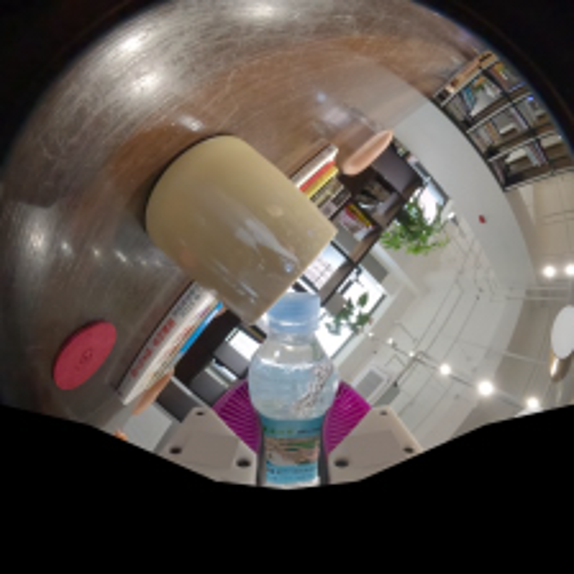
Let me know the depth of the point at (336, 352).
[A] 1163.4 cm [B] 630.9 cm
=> [B] 630.9 cm
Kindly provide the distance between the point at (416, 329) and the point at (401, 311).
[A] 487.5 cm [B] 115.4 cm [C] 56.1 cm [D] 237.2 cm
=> [B] 115.4 cm
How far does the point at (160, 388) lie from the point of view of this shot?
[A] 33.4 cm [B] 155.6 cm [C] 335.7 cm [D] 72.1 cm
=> [D] 72.1 cm
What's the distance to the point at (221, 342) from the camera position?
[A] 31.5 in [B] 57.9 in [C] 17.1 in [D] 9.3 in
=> [B] 57.9 in
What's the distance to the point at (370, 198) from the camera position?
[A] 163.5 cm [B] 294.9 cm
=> [A] 163.5 cm
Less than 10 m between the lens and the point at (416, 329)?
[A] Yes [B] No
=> [A] Yes
